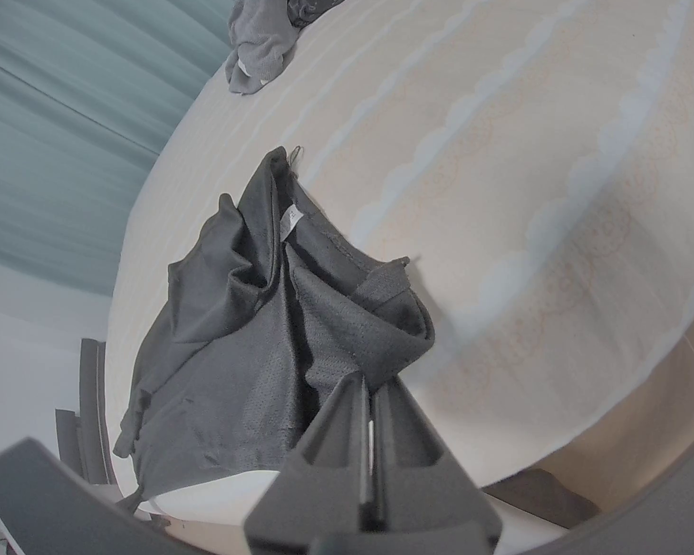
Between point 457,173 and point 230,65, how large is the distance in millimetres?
537

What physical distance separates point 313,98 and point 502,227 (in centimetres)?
22.1

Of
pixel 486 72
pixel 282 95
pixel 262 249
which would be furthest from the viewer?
pixel 282 95

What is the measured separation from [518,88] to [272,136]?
0.765ft

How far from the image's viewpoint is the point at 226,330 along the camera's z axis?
17.7cm

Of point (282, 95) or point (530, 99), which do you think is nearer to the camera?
point (530, 99)

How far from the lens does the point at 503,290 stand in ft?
0.28

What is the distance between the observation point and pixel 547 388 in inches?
2.76

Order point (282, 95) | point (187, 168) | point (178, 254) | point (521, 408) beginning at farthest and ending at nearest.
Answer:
point (187, 168)
point (178, 254)
point (282, 95)
point (521, 408)

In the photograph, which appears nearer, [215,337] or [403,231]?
[403,231]

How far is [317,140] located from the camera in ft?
0.60

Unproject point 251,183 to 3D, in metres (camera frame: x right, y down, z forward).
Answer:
(-0.079, -0.074, 0.185)

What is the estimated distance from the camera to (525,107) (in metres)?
0.09

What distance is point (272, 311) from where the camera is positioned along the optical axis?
15.3 centimetres

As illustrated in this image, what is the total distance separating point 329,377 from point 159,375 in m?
0.26

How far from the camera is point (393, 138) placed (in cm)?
13.7

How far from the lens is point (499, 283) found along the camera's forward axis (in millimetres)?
87

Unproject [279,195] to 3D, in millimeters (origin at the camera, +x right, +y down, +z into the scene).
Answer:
(-50, -60, 172)

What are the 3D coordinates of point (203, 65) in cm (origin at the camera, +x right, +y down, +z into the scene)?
(-84.0, -114.8, 96.2)

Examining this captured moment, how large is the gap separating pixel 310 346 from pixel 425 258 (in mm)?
74

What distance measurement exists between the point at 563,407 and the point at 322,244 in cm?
13.8

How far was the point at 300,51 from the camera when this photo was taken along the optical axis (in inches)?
10.86

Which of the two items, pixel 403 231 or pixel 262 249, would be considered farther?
pixel 262 249
